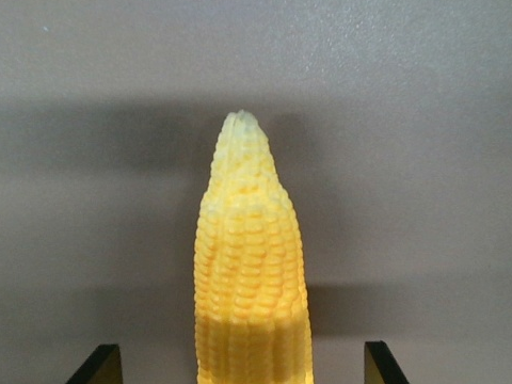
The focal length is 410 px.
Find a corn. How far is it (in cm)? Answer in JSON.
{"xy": [253, 331], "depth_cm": 14.8}
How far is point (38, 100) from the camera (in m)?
0.171
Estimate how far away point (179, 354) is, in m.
0.202
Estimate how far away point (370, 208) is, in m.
0.180
